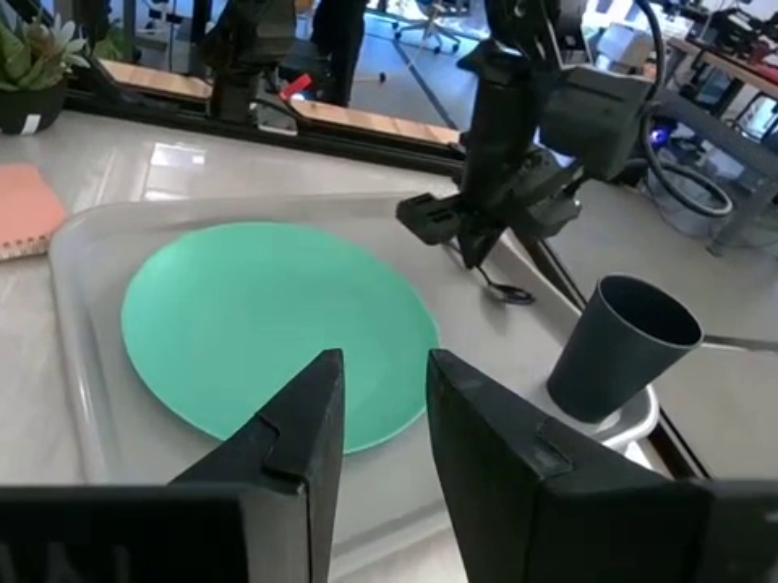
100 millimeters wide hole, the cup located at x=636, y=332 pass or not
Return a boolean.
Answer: true
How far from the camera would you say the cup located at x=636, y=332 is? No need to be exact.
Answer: approximately 36 centimeters
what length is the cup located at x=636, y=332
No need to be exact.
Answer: approximately 12 centimeters
